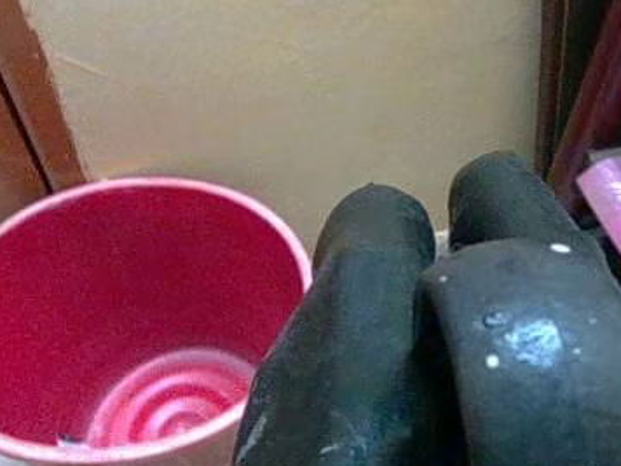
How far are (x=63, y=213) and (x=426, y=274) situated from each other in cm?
64.0

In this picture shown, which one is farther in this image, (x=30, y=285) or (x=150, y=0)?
(x=30, y=285)

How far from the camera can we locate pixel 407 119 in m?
0.706

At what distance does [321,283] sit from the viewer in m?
0.072

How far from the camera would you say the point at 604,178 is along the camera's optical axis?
589 mm

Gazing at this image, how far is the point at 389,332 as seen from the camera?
0.215 feet

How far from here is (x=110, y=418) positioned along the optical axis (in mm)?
796

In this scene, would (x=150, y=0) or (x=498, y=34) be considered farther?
(x=498, y=34)

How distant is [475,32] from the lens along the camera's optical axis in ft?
2.097

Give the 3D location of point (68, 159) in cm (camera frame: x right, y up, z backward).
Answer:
(-21.6, 6.7, -65.9)

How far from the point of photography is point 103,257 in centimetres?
71.4

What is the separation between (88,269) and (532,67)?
0.485 m

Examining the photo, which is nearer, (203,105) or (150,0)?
(150,0)

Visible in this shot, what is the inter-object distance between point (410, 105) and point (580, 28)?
18.0cm

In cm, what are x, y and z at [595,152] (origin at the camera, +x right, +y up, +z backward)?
(25.5, 7.1, -60.5)

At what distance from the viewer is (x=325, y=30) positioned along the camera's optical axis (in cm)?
60.5

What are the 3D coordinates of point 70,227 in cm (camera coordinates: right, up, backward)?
(-21.7, 0.6, -67.5)

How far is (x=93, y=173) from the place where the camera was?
681mm

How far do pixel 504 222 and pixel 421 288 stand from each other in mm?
18

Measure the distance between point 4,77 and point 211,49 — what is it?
0.164 meters

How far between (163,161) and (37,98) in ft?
0.416
